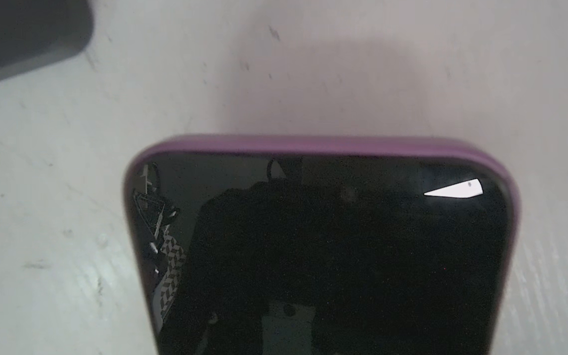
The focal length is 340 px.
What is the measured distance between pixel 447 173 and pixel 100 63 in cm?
8.7

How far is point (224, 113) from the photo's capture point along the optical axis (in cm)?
8.8

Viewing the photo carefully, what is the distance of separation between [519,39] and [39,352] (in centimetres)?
16.0

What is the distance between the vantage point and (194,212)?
0.229 feet

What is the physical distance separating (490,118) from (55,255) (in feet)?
0.411

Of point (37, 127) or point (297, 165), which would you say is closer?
point (297, 165)

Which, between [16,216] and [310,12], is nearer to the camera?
[310,12]

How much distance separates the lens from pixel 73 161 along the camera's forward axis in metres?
0.097

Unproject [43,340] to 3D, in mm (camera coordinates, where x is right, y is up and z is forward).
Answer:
(-75, -48, 110)

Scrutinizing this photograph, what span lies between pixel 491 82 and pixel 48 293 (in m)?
0.136

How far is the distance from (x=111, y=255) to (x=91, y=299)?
0.016m

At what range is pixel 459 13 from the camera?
0.076 metres

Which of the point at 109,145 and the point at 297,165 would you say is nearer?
the point at 297,165

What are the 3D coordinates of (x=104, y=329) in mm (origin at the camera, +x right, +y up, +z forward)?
(-54, -44, 106)

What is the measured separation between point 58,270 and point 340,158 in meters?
0.093

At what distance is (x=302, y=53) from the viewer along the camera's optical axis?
0.082 m

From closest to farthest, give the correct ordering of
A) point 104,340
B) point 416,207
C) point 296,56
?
point 416,207, point 296,56, point 104,340

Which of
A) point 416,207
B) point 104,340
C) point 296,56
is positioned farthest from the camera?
point 104,340

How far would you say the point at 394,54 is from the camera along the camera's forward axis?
79 mm

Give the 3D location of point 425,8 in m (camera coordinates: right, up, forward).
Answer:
(0.034, 0.037, 0.076)

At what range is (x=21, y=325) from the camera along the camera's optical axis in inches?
4.32

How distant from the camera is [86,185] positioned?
98mm

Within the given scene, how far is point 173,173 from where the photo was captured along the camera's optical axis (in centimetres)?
6.8
